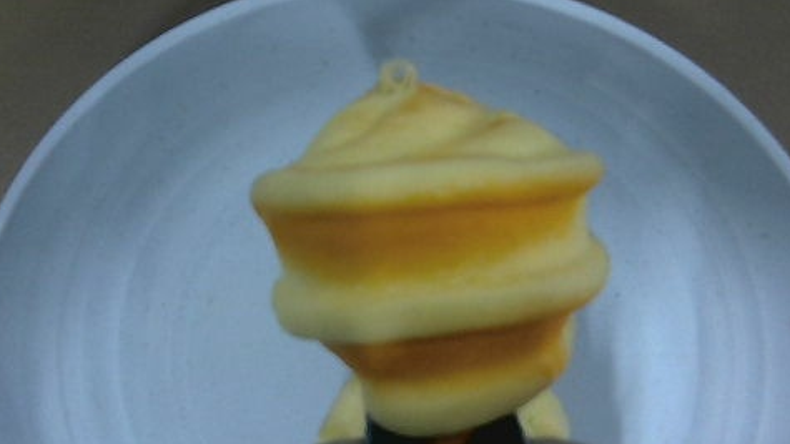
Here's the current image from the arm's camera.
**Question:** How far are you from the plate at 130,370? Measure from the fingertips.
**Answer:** 0.079 m

